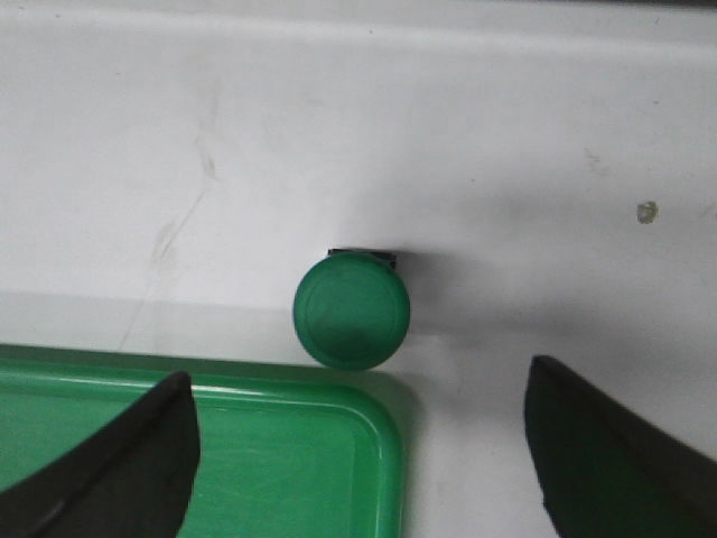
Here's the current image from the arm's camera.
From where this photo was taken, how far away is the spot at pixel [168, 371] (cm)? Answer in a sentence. Looking through the camera, the spot at pixel [168, 371] is about 23.2 cm away.
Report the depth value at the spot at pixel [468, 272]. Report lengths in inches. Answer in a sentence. In this image, the depth of the spot at pixel [468, 272] is roughly 10.0 in.
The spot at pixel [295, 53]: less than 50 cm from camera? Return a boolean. true
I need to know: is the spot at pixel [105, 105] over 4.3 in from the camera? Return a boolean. true
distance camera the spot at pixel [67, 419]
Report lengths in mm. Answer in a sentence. The spot at pixel [67, 419] sits 260 mm from the camera.
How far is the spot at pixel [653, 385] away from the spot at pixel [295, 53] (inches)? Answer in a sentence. Taking depth into account, the spot at pixel [653, 385] and the spot at pixel [295, 53] are 8.8 in apart.
